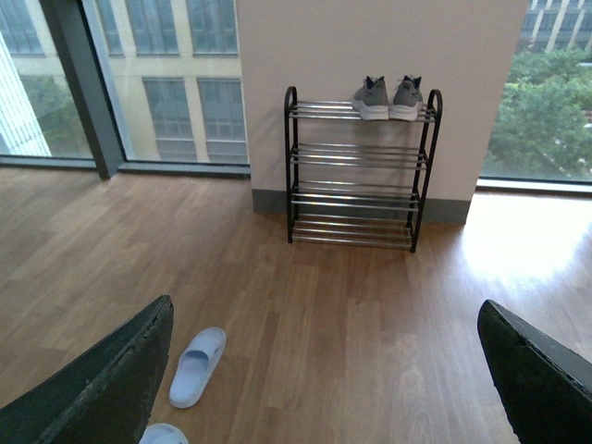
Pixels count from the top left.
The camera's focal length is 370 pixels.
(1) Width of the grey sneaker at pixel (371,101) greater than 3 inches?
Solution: Yep
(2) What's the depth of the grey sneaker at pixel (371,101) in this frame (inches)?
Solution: 47.1 inches
